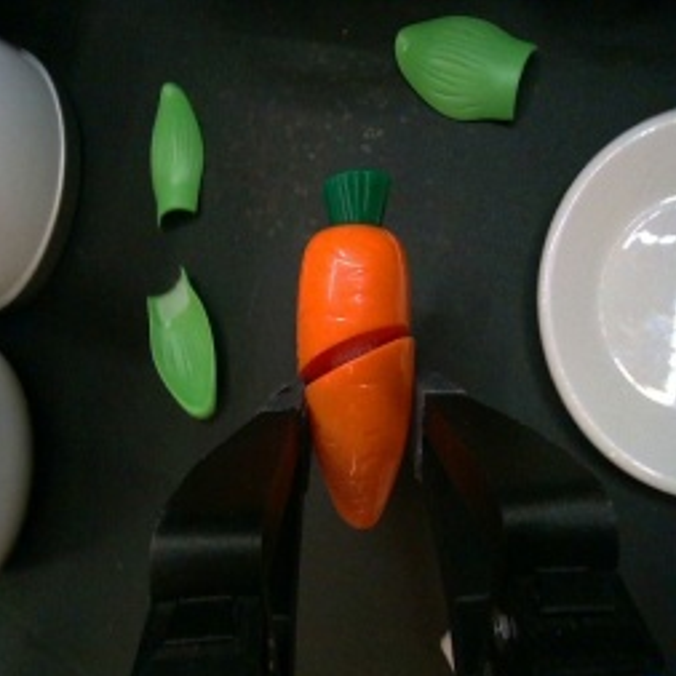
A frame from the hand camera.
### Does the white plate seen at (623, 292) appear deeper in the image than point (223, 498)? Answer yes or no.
yes

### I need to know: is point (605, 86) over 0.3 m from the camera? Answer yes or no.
no

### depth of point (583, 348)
around 0.155 m

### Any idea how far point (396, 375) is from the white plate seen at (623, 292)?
around 0.102 m

